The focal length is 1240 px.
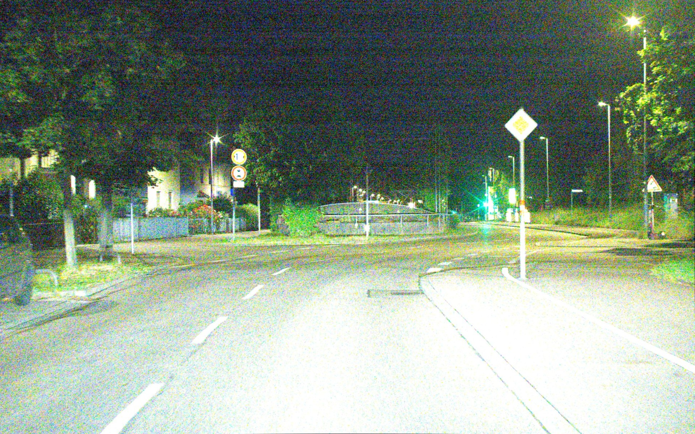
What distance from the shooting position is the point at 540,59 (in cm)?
2156

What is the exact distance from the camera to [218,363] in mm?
11228

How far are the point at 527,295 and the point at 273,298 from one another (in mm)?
3741

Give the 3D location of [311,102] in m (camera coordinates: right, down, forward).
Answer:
(-1.39, -4.52, 51.02)

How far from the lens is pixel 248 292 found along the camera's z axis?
65.7 feet

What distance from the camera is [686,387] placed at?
9603mm

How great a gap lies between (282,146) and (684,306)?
119ft

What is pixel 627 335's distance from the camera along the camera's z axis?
12.9m

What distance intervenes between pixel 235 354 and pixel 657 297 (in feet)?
24.7

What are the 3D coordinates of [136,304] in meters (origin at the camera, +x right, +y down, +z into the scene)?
(-3.17, 1.38, 18.84)

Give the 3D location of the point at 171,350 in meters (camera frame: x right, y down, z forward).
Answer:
(-1.70, 1.34, 12.14)

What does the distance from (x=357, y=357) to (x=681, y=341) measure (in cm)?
328

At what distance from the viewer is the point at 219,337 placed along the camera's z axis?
1335cm

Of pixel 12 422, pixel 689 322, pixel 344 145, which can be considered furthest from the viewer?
pixel 344 145

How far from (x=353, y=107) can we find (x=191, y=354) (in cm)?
4061

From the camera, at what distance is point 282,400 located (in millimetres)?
9099

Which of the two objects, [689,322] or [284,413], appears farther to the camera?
[689,322]

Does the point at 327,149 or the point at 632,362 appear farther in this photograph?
the point at 327,149

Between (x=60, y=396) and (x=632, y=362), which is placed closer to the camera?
(x=60, y=396)

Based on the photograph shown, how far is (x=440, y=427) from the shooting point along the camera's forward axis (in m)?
8.18

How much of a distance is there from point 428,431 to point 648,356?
3.91 meters

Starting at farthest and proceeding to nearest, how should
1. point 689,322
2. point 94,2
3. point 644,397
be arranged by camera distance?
point 94,2 > point 689,322 > point 644,397

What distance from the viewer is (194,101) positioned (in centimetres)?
3678
